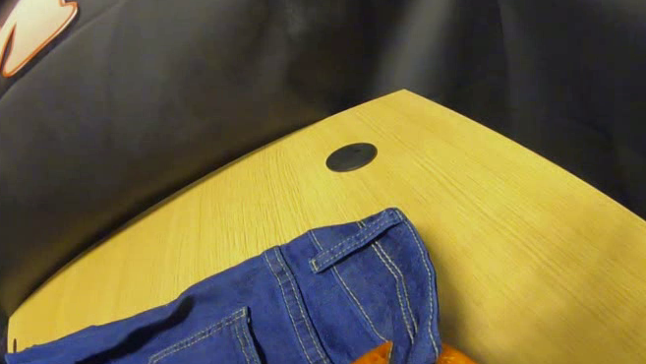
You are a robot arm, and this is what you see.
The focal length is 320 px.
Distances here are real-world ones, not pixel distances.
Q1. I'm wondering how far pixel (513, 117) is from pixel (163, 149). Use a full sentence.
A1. The real-world distance between pixel (163, 149) and pixel (513, 117) is approximately 0.560 meters.

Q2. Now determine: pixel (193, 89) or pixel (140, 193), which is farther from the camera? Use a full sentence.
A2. Ranking pixel (193, 89) and pixel (140, 193) by depth, the farther comes out as pixel (140, 193).

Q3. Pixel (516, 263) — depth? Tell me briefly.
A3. The depth of pixel (516, 263) is 0.168 meters.

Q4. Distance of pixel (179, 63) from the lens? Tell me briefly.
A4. Pixel (179, 63) appears at a camera distance of 0.307 meters.

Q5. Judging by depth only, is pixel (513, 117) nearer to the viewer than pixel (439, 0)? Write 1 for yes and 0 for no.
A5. 0

